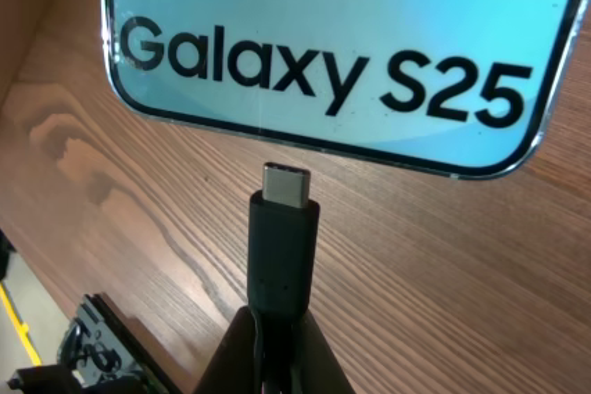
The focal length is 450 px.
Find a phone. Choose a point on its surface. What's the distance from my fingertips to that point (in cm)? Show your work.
Where the fingertips would meet: pixel (274, 328), depth: about 9.5 cm
Phone: pixel (358, 36), depth: about 6.4 cm
Ahead = object depth - fingertip depth = 6.4 - 9.5 = -3.1 cm
Right of the fingertips: about 1.2 cm
Down from the fingertips: about -5.3 cm
Total distance = sqrt(ahead^2 + right^2 + down^2) = sqrt((-3.1)^2 + 1.2^2 + (-5.3)^2) = 6.3 cm
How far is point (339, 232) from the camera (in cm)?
40.5
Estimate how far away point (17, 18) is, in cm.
71.2
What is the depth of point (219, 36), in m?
0.071
